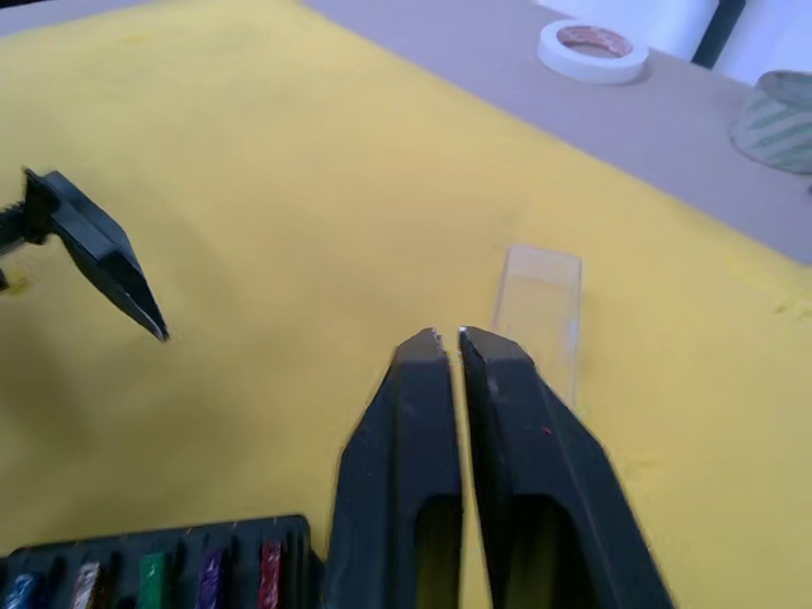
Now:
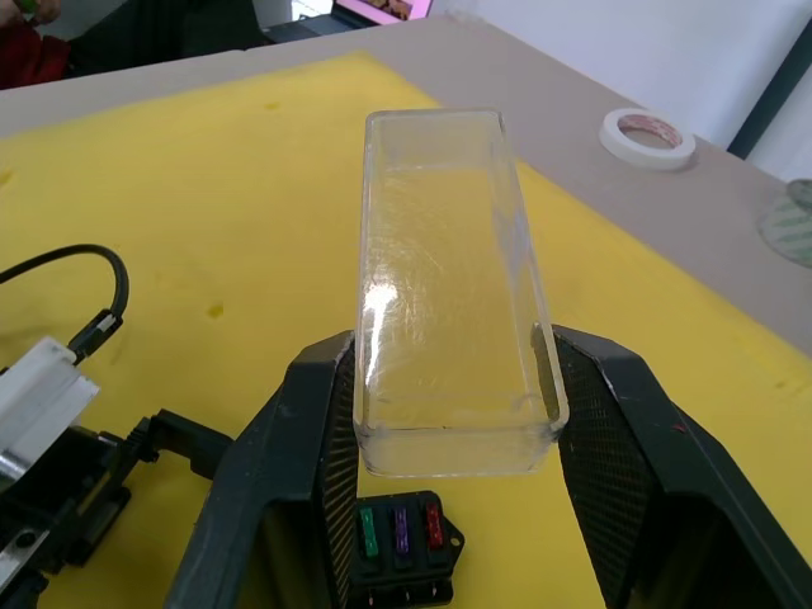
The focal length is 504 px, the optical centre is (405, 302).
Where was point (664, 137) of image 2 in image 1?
[611, 49]
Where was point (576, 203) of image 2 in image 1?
[510, 120]
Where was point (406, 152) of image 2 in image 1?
out of view
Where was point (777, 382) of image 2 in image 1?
[775, 305]
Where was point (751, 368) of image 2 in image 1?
[741, 291]
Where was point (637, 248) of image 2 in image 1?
[587, 163]
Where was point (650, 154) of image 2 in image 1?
[596, 65]
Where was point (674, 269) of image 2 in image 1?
[634, 183]
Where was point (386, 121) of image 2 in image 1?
moved
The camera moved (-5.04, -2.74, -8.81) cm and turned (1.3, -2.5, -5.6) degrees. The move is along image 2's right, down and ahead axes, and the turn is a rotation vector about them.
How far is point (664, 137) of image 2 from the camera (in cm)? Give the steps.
Same point in image 1: (611, 49)
Lens distortion: small
With the camera's turn undone = (611, 49) rotated by (-1.3, 2.5, 5.6) degrees = (658, 81)
Disparity in y = 81 - 137 = -56 px
Pixels from centre = 81 - 302 = -221 px
Depth = (focal length * move down - pixels from centre * move ahead) / disparity = (504 * (-2.74) - (-221) * (-8.81)) / (-56) = (-1380.96 - 1947.01) / (-56) = -3327.97 / (-56) = 59.4 cm
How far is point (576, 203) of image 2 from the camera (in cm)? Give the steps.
Same point in image 1: (510, 120)
Lens distortion: small
With the camera's turn undone = (510, 120) rotated by (-1.3, 2.5, 5.6) degrees = (549, 143)
Disparity in y = 143 - 203 = -60 px
Pixels from centre = 143 - 302 = -159 px
Depth = (focal length * move down - pixels from centre * move ahead) / disparity = (504 * (-2.74) - (-159) * (-8.81)) / (-60) = (-1380.96 - 1400.79) / (-60) = -2781.75 / (-60) = 46.4 cm
